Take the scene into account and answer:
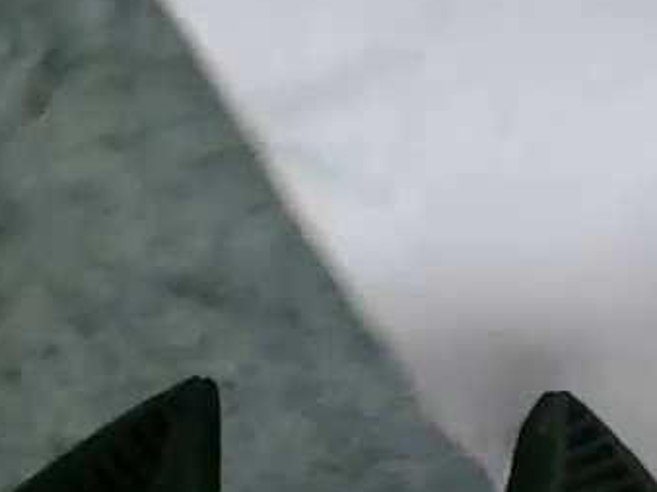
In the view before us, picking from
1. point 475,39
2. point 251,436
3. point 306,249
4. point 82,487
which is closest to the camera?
point 82,487

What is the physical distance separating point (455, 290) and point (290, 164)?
0.115 ft

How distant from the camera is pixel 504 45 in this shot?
125mm

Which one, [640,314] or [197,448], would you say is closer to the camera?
[197,448]

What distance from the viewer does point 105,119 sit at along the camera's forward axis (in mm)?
140

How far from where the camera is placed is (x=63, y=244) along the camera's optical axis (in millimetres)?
154

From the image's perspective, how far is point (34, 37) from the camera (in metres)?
0.134

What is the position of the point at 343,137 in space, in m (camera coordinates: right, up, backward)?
(0.002, 0.017, -0.135)

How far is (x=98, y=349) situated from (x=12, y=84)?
0.053m

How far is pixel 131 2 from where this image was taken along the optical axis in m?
0.129

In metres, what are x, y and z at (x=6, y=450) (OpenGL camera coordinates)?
(-0.069, -0.044, -0.184)

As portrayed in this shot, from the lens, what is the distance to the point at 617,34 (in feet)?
0.402

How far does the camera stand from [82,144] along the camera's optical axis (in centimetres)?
14.3

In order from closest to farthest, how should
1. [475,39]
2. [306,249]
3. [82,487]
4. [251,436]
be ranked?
[82,487]
[475,39]
[306,249]
[251,436]

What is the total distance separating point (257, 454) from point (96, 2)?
0.303 feet

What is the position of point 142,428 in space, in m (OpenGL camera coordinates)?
(-0.025, -0.024, -0.115)

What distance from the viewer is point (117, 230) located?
0.151 meters

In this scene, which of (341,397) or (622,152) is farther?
(341,397)

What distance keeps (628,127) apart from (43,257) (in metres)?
0.100

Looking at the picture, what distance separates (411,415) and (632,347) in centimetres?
4.1

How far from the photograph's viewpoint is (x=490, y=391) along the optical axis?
0.157m

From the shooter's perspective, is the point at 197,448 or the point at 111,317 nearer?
the point at 197,448

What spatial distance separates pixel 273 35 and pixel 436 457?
0.086m
